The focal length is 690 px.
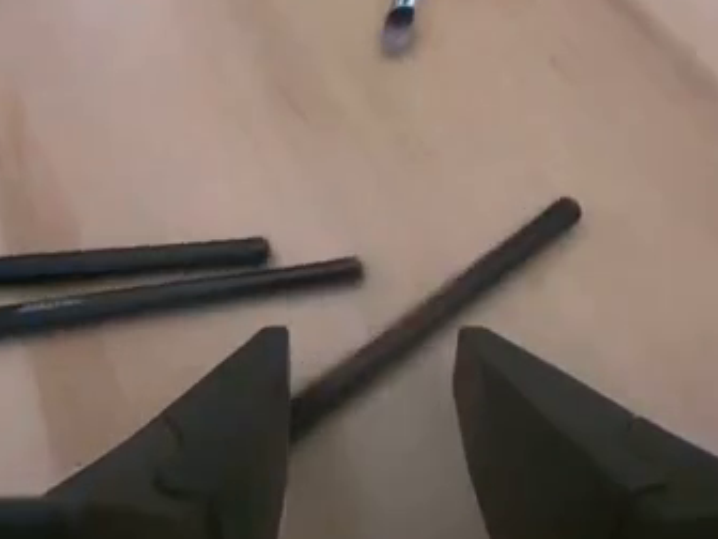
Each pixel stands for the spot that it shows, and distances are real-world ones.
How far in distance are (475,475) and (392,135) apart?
6.7 centimetres

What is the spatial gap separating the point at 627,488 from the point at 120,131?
12.1 cm

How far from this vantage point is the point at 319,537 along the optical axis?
104mm

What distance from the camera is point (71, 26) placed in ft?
0.530

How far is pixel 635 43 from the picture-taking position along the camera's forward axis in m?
0.139

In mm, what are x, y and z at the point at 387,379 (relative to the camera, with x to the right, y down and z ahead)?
(4, 18, 114)

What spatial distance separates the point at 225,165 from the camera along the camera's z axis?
13.7 centimetres

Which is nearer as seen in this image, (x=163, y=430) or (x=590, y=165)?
(x=163, y=430)

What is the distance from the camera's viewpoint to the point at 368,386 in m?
0.114

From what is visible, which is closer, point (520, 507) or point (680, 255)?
point (520, 507)

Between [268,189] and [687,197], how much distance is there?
0.247 ft

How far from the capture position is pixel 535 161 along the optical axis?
5.11 inches

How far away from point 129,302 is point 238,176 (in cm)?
3.3

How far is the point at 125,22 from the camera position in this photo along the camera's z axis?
0.160 meters

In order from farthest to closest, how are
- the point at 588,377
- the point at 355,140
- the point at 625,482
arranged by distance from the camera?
the point at 355,140 > the point at 588,377 > the point at 625,482

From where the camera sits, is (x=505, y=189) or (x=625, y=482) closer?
(x=625, y=482)

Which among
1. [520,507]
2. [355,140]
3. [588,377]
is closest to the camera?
[520,507]

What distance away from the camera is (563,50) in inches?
5.53

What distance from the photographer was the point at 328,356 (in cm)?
11.7

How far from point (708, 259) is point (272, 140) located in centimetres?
8.2

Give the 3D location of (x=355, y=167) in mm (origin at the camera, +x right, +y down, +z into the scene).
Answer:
(-1, -20, 133)

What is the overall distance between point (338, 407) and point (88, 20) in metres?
0.115

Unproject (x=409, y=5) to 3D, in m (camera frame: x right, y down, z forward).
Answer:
(0.010, -0.056, 0.144)
